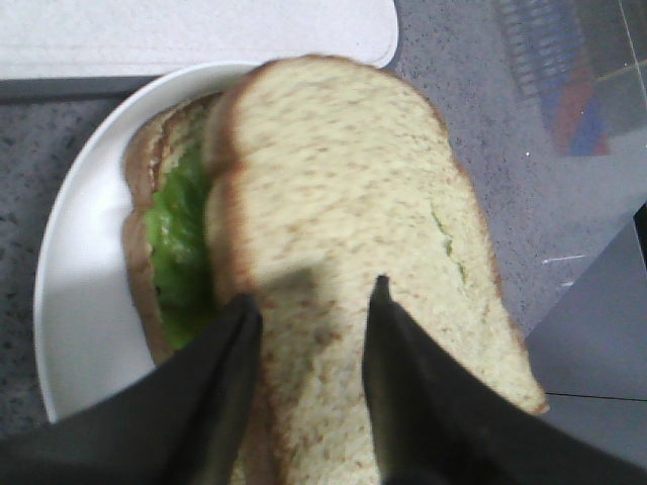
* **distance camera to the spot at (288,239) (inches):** 5.6
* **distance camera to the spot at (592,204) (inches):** 20.5
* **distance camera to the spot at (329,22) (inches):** 10.0
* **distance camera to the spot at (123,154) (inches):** 6.4
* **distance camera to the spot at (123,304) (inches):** 6.3
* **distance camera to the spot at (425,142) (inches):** 7.3
